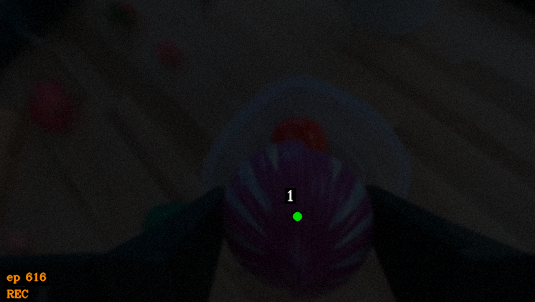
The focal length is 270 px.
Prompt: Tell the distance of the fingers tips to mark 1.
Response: About 1.1 inches.

